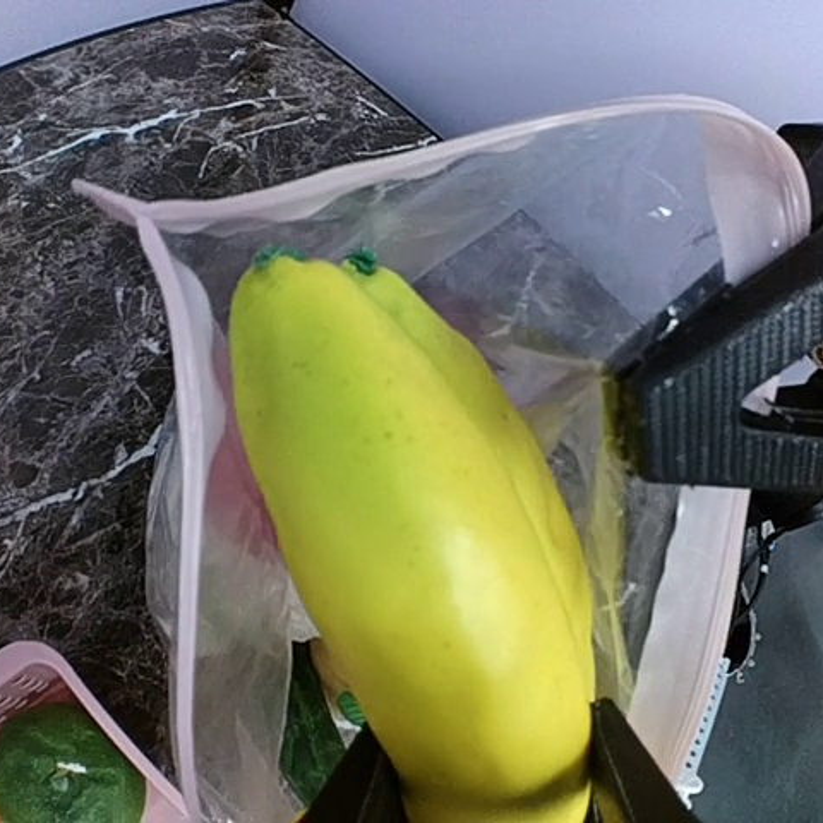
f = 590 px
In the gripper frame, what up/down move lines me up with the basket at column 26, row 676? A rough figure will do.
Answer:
7 cm down
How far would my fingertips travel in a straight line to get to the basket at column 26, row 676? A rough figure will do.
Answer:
roughly 20 cm
